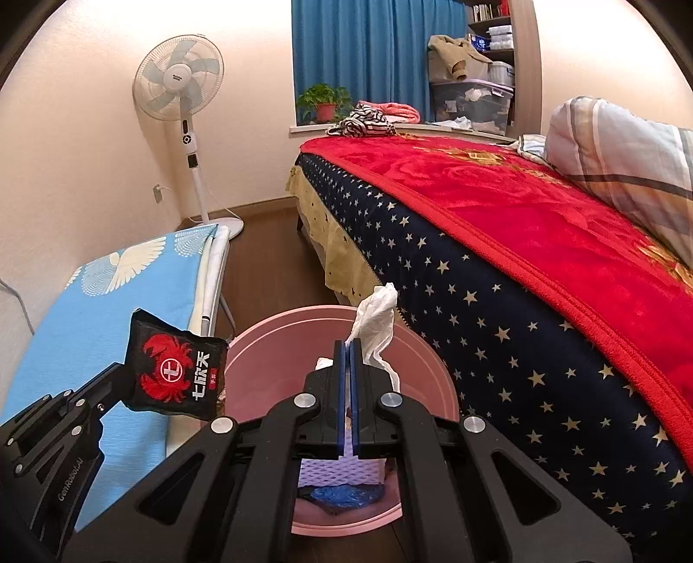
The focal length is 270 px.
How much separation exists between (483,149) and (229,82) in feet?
4.303

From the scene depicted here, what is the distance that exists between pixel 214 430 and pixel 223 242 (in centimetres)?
48.1

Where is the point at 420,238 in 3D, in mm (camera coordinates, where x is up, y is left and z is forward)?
(45, -72, 250)

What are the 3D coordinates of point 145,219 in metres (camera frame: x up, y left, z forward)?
(0.291, 0.895, 0.913)

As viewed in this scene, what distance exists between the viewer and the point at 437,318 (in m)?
0.239

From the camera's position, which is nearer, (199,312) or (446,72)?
(199,312)

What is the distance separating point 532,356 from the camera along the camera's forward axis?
0.435 feet

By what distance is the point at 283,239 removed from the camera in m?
1.289

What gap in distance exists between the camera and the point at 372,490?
10.89 inches

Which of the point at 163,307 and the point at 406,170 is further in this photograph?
the point at 406,170

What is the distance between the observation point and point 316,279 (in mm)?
1020

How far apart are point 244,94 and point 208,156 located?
1.347 ft

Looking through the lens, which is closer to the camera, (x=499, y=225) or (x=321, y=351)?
(x=499, y=225)

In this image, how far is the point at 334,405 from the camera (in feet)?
0.261

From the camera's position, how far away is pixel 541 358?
0.411 feet

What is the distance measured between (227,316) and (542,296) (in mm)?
664

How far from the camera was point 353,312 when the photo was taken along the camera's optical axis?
31.6 cm

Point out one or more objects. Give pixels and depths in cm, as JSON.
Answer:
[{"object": "crumpled white tissue", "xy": [375, 321], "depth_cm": 12.3}, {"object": "bin", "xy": [282, 347], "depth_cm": 32.0}, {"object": "starred navy cover", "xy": [498, 347], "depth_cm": 16.1}, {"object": "red blanket", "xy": [542, 217], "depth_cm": 21.2}]
